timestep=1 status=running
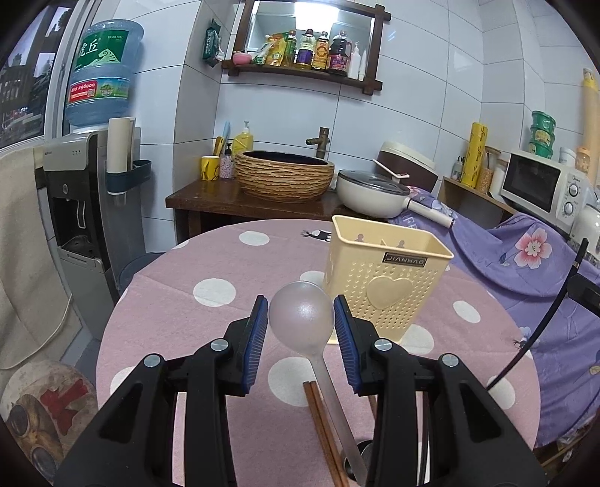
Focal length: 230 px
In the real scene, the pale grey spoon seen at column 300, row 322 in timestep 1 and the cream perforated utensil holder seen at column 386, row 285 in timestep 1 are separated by 15.1 centimetres, point to point.
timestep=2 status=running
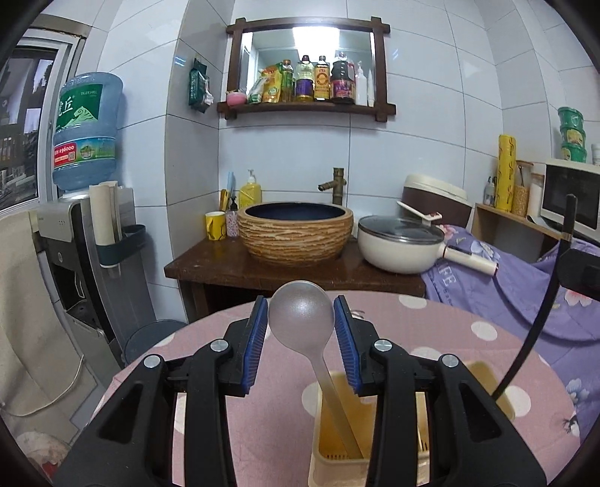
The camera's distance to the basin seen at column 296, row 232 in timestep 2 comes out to 59.7 centimetres.
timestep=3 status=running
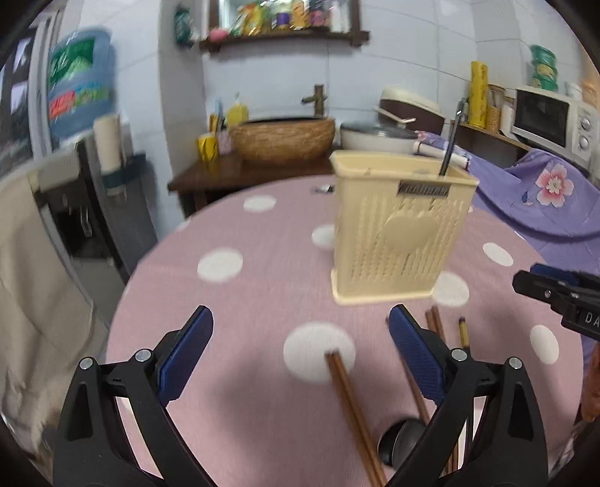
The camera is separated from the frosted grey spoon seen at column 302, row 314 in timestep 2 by 12.0 centimetres.
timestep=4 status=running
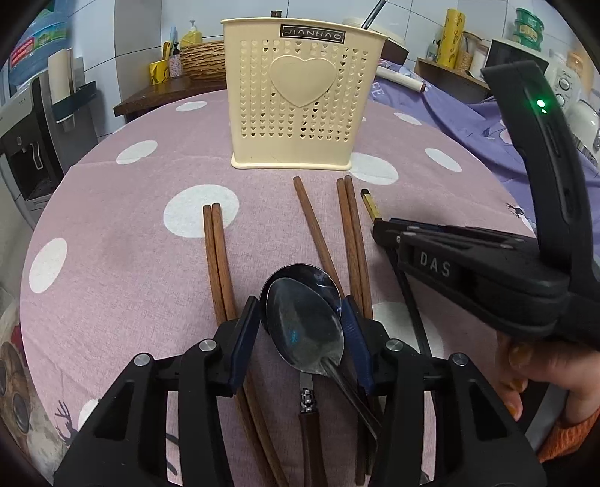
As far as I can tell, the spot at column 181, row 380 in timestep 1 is 6.1 centimetres from the camera.
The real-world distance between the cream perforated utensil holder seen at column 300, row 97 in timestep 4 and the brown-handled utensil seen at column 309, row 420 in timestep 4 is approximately 23.3 centimetres.
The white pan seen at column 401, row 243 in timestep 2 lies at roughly 56.8 centimetres from the camera.
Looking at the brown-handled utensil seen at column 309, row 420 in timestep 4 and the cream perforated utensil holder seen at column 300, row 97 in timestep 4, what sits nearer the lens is the brown-handled utensil.
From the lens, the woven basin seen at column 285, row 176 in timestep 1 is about 70.7 centimetres away.
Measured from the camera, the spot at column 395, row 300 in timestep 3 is 25.3 centimetres away.
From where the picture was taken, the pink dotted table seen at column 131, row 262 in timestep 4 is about 14.3 centimetres away.
